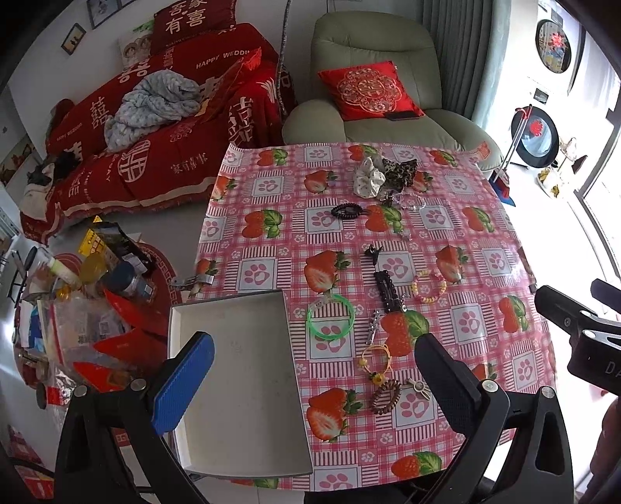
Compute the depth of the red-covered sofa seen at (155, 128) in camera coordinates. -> 104.5 centimeters
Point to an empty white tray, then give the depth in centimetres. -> (241, 387), 32.7 centimeters
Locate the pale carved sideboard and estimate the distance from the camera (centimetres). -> I don't see the pale carved sideboard anywhere in the frame.
